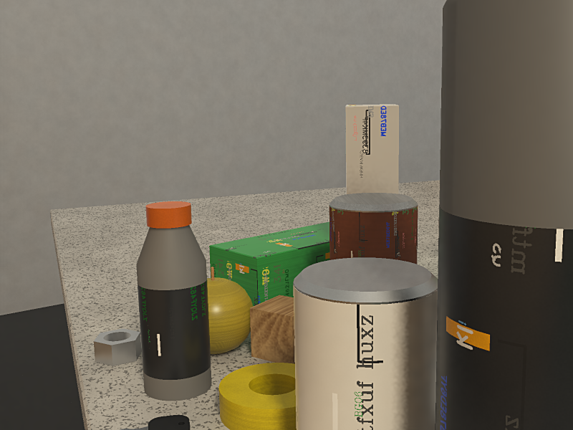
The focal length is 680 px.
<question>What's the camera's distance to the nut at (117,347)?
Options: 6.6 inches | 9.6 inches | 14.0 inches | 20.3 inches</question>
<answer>20.3 inches</answer>
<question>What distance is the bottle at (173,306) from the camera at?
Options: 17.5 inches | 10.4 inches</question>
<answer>17.5 inches</answer>
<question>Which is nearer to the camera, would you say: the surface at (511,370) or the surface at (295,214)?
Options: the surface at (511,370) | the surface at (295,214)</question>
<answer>the surface at (511,370)</answer>
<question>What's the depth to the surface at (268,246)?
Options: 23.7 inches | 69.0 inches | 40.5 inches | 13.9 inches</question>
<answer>23.7 inches</answer>
